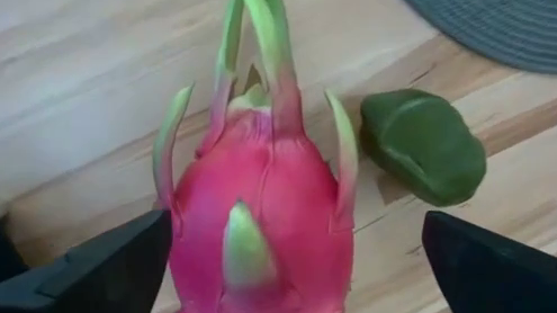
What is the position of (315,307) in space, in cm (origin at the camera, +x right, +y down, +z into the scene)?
(1.5, 6.1, 14.5)

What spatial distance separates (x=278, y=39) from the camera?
0.502 ft

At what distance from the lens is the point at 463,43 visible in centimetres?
22.7

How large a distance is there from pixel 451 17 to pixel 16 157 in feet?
0.87

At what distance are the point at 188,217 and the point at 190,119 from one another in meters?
0.08

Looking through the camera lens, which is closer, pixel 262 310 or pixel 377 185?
pixel 262 310

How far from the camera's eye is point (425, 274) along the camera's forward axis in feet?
0.81

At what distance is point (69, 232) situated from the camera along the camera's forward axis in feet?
0.68

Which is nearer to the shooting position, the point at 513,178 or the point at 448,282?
the point at 448,282

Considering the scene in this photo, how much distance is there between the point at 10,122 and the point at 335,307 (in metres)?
0.19

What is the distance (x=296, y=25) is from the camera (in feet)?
0.69

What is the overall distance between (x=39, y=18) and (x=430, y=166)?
0.715ft

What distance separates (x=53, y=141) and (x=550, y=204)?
32.3cm

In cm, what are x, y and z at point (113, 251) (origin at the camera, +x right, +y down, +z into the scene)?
(-3.4, 1.9, 7.3)

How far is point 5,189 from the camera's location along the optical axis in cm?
19.8

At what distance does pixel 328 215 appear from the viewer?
0.477 ft

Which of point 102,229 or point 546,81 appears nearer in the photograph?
point 102,229

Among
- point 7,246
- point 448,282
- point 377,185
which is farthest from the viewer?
point 377,185

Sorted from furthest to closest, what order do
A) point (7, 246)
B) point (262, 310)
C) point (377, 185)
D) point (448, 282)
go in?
1. point (377, 185)
2. point (7, 246)
3. point (262, 310)
4. point (448, 282)

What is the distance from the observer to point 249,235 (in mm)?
125

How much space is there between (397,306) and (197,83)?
198mm

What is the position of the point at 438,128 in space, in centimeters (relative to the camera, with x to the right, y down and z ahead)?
(8.2, -1.4, 18.9)

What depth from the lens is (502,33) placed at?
229mm
